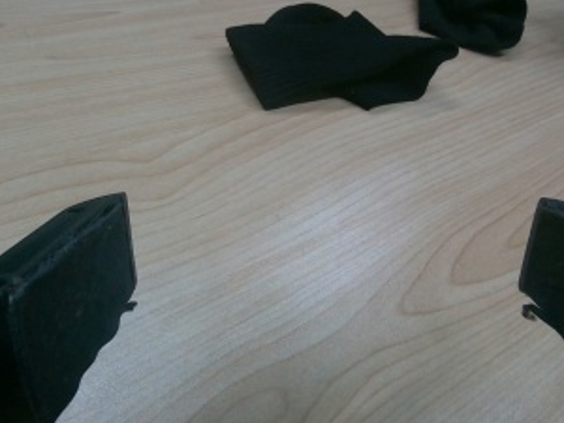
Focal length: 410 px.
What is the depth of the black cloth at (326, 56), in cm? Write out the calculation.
Physical size ~ 13.0 cm
Opposite edges: (235, 56), (455, 56)
Size in the image = 455 - 235 = 220 px
Depth = focal length * physical size / size in the image = 410 * 13.0 / 220 = 24.2 cm
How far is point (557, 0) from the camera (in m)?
0.45
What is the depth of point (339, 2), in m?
0.36
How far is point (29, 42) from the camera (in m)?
0.25
